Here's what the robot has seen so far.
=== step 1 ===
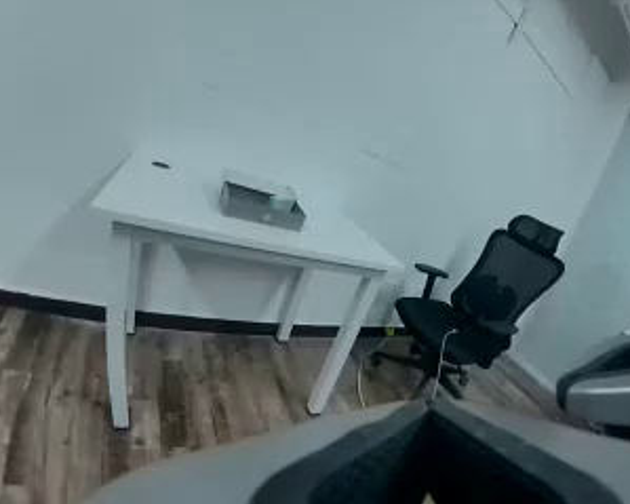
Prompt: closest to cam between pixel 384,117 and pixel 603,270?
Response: Pixel 384,117

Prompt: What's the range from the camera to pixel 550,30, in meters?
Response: 1.24 m

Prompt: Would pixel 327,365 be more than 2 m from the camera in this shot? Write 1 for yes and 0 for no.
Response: 0

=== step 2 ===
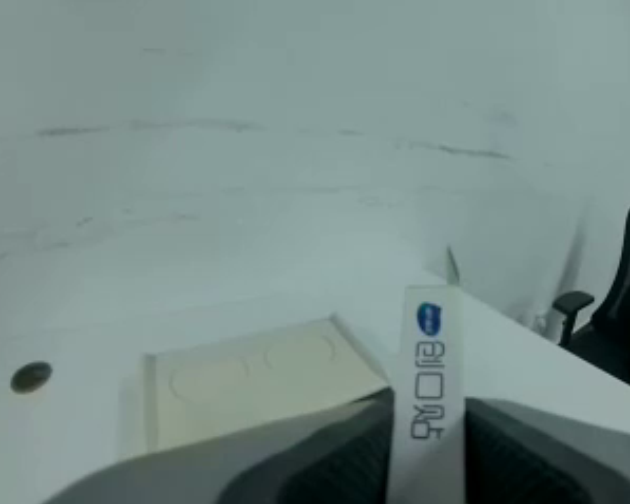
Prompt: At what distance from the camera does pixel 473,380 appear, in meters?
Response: 0.36 m

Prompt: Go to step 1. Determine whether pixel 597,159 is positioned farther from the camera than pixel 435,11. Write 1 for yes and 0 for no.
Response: 1

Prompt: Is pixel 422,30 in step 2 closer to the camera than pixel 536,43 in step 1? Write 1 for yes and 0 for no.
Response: 1

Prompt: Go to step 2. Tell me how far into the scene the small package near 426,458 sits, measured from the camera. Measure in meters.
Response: 0.08 m

